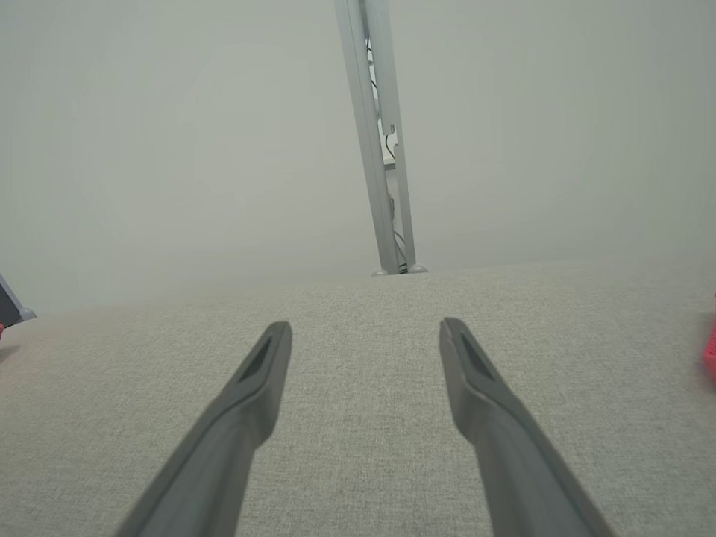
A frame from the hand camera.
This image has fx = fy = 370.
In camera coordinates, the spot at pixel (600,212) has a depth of 0.605 m.
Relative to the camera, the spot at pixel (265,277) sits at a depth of 0.771 m.
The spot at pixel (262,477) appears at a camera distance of 0.203 m.
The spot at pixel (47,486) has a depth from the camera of 0.227 m.
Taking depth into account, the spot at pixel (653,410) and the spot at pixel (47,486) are 0.365 m apart.
